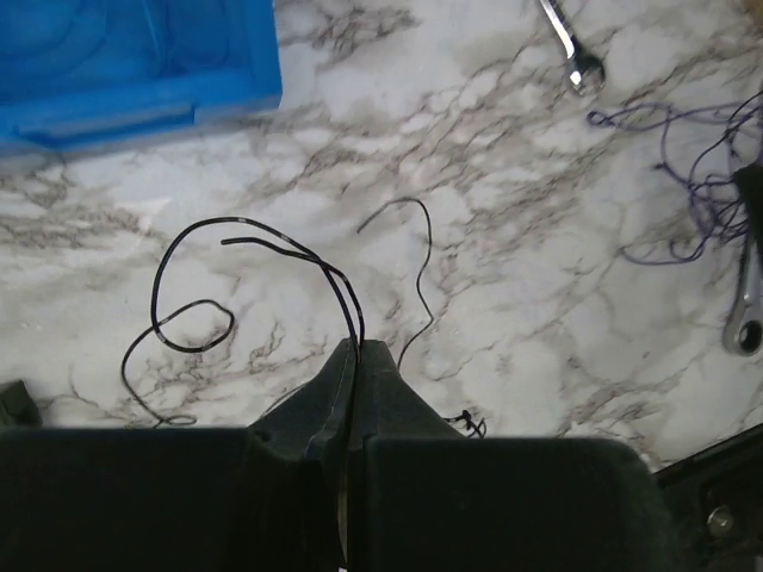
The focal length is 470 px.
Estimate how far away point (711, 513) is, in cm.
41.0
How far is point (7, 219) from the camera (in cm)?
24.0
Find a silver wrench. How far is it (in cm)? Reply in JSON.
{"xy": [743, 333], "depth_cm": 39.3}
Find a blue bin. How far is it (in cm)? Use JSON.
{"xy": [97, 70], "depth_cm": 23.9}
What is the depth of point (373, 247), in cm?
29.8
